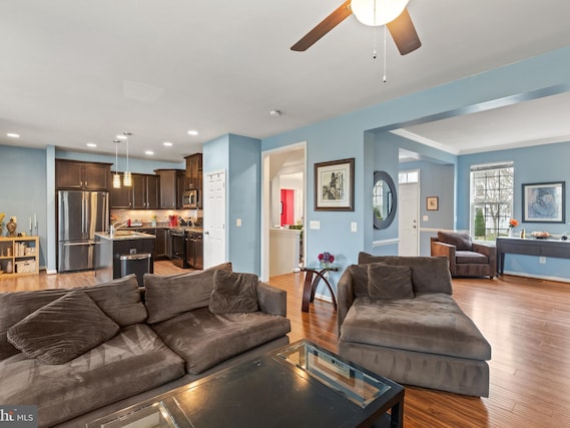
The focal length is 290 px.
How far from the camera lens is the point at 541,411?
6.38 ft

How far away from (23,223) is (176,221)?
3212 mm

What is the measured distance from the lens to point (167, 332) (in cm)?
224

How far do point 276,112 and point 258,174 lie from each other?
5.52ft

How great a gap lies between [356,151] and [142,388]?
3452mm

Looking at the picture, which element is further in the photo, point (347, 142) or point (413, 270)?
point (347, 142)

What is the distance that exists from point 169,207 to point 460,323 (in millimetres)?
7306

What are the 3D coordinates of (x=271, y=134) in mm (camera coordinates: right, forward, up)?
(-225, 5183, 1403)

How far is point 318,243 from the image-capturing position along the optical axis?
14.8ft

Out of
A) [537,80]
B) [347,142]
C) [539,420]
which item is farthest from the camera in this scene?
[347,142]

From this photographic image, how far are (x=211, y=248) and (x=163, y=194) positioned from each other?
11.0 ft

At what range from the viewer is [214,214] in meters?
5.42

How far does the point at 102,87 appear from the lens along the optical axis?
322cm

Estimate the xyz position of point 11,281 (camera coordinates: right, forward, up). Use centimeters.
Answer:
(-517, 560, -127)

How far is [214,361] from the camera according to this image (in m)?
1.99

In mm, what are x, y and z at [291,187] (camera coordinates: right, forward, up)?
(237, 10889, 970)

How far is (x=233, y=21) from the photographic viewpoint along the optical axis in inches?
82.2

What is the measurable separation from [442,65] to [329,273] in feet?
9.60

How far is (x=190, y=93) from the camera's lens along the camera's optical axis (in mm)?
3384

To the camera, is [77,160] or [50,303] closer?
[50,303]

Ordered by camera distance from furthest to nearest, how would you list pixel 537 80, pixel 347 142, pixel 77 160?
pixel 77 160, pixel 347 142, pixel 537 80

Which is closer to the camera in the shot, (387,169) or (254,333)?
(254,333)

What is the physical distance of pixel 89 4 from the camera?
6.31 feet
